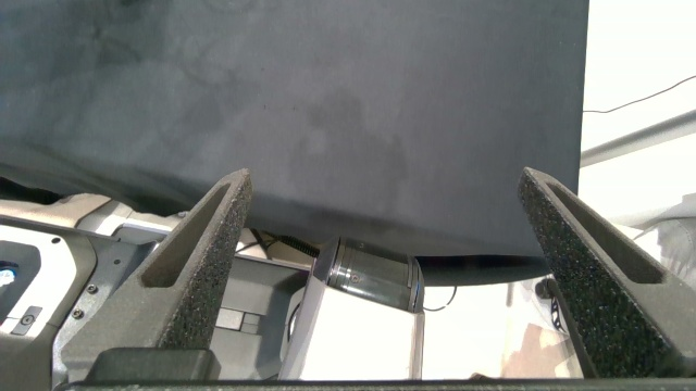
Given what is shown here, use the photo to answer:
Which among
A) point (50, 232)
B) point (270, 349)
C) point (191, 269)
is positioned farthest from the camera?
point (50, 232)

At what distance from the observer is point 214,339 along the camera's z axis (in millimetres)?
343

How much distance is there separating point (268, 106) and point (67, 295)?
27.8 centimetres

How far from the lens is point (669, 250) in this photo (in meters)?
0.83

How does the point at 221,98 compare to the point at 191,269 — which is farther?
the point at 221,98

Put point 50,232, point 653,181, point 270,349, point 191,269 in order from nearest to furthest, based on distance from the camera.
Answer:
point 191,269
point 270,349
point 50,232
point 653,181

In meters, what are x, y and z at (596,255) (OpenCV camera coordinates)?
(0.059, 0.015, 0.085)

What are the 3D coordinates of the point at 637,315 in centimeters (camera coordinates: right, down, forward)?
(5.8, 2.5, 7.2)

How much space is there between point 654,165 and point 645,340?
96.9 cm

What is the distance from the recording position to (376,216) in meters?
0.40

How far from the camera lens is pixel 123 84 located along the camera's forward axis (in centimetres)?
37.5

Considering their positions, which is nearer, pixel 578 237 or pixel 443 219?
pixel 578 237

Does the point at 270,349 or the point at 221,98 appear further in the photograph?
the point at 221,98

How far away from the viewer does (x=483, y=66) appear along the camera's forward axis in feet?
1.47

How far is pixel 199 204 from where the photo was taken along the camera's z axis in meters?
0.10

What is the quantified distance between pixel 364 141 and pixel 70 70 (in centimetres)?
32.1

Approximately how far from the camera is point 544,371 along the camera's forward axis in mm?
1174

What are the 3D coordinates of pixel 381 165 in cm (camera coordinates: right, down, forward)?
(3.2, -3.5, 40.5)

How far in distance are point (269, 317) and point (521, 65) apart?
43.5 cm

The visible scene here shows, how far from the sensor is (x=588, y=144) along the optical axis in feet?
2.97

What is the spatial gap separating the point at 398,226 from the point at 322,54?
22.1 cm

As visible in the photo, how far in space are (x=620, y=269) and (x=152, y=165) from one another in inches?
15.59

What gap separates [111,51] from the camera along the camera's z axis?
1.242 feet
